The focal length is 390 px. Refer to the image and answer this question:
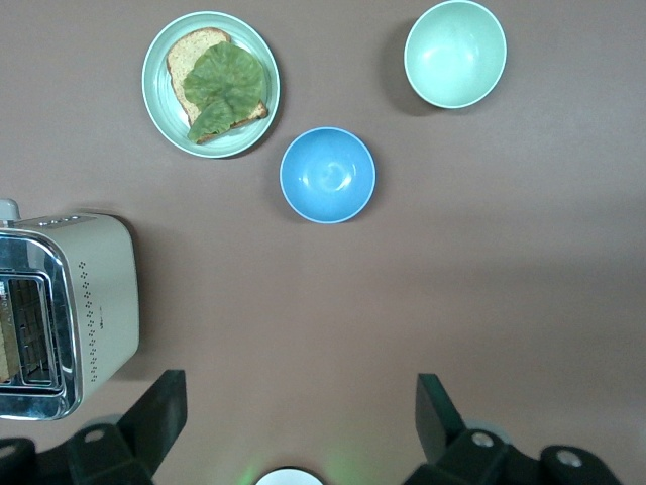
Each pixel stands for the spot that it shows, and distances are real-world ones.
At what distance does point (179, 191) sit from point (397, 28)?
40.8cm

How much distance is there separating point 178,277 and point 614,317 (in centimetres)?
72.3

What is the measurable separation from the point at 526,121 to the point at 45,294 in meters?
0.70

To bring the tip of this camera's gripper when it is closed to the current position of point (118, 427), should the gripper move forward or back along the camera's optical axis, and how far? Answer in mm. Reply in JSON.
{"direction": "back", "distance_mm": 50}

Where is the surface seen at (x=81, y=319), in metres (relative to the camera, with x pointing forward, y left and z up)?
(0.496, 0.313, -0.093)

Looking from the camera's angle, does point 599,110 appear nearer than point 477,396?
Yes

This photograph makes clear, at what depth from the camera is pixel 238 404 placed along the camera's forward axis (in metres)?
0.69

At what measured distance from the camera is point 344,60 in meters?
0.57

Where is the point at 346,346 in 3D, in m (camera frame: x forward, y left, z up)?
(0.662, -0.035, -0.168)

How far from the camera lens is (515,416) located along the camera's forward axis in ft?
2.23

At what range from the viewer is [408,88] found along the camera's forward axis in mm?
578

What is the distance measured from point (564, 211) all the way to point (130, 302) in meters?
0.70

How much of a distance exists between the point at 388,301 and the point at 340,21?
0.43 meters

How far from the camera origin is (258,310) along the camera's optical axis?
65.3cm

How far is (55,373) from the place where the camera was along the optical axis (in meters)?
0.50

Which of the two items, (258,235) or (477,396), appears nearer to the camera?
(258,235)

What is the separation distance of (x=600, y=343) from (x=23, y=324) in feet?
2.83

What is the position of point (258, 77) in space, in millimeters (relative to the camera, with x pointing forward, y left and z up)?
(549, 95, 239)

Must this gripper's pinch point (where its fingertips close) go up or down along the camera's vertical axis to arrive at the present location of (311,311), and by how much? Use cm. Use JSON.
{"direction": "down", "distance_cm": 4.5}

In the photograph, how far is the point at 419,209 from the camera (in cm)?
61.3

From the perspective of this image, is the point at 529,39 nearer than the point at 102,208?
Yes

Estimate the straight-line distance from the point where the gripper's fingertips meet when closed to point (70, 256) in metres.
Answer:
0.44

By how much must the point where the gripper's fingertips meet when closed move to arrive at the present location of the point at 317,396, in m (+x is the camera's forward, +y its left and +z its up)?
(0.518, 0.005, -0.199)

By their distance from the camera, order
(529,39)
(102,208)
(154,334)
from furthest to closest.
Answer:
(154,334)
(102,208)
(529,39)

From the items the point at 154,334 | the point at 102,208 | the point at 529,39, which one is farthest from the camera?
the point at 154,334

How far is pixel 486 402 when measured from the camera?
677 millimetres

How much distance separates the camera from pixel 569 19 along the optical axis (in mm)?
553
